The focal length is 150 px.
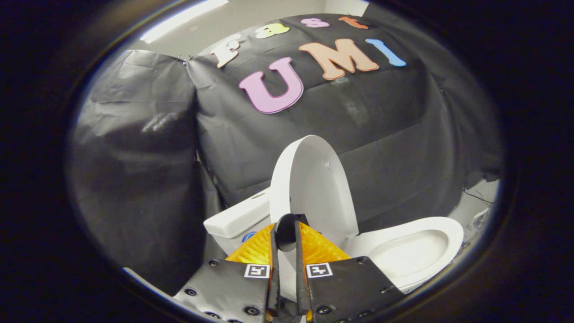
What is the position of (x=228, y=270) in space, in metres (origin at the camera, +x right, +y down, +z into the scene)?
(-0.034, 0.066, 0.057)

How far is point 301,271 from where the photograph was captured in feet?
0.208

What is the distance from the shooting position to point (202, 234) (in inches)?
19.34

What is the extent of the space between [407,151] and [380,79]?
44.0 cm

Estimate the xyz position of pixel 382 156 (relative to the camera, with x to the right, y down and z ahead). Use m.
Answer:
(0.433, -0.057, 0.586)

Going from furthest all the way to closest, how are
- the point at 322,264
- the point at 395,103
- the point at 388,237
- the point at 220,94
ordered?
the point at 220,94, the point at 395,103, the point at 388,237, the point at 322,264

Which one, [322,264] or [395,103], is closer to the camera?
[322,264]

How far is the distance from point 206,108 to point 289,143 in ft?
1.781

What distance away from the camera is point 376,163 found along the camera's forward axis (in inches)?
23.49

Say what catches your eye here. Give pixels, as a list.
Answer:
- white toilet lid (314, 179)
- pale floor (475, 202)
- tank (237, 217)

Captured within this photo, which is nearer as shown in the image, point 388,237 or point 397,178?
point 388,237

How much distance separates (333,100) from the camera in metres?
0.581

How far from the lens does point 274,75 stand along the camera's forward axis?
0.597 m

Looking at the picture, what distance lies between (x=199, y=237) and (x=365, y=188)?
2.584 ft

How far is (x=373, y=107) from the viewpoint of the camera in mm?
551

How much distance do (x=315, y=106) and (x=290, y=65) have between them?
0.294m

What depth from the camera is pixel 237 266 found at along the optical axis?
0.062 meters

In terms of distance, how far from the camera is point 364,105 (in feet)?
1.831
